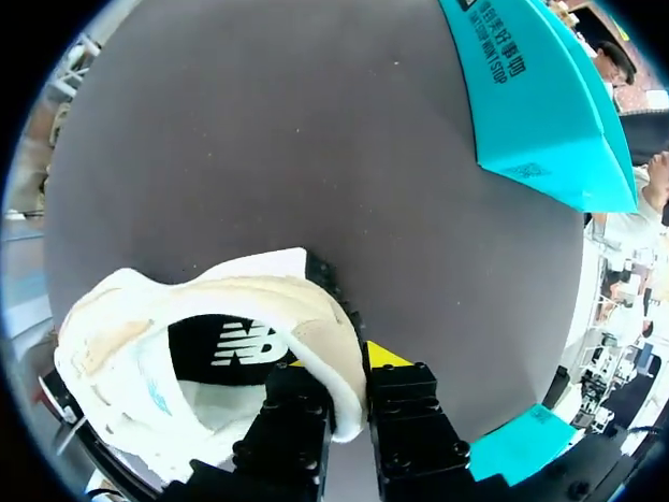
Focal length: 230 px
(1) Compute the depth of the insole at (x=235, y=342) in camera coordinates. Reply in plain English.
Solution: About 13 centimeters from the camera.
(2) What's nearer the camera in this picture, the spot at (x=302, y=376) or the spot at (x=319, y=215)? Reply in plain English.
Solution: That's the spot at (x=302, y=376).
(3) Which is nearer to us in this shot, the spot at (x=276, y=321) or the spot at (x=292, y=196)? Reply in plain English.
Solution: That would be the spot at (x=276, y=321).
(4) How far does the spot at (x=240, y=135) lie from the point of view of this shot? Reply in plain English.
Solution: Roughly 16 centimeters.
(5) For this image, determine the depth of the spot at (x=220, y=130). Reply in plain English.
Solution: Maybe 15 centimeters.
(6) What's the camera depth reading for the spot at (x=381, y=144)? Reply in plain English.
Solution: 17 centimeters.
